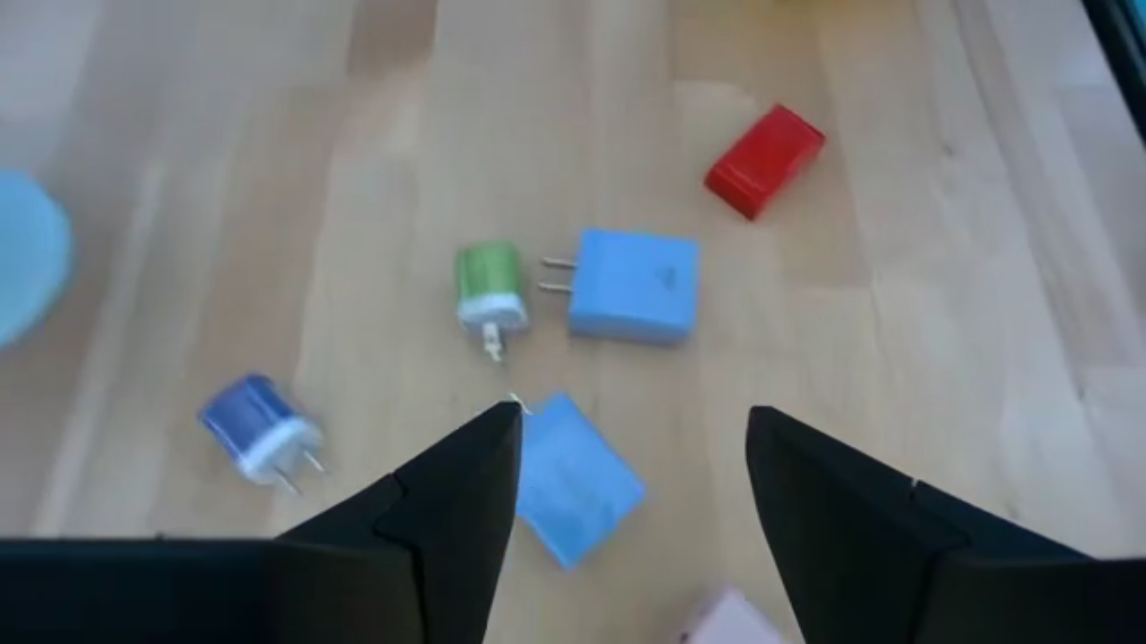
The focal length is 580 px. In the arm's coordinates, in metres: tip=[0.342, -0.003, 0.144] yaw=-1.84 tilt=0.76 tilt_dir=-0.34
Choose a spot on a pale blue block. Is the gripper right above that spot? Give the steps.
Pale blue block: at (579, 491)
Where the gripper would land: (587, 506)
Gap right in the picture ≈ -0.003 m
Gap up in the picture ≈ 0.006 m
Picture right, in the arm's axes = (cos(yaw), sin(yaw)) = (cos(-1.84), sin(-1.84)) = (-0.266, -0.964)
Picture up, in the arm's axes = (-sin(yaw), cos(yaw)) = (0.964, -0.266)
Move = gap right × picture right + gap up × picture up = -0.003 × (-0.266, -0.964) + 0.006 × (0.964, -0.266) = (0.007, 0.001) m
New position = tip + move = (0.342, -0.003) + (0.007, 0.001) = (0.349, -0.002) m
Length of the move = √(0.007² + 0.001²) = 0.007 m
Lined up (within 0.02 m)? 0.007 < 0.02, so yes
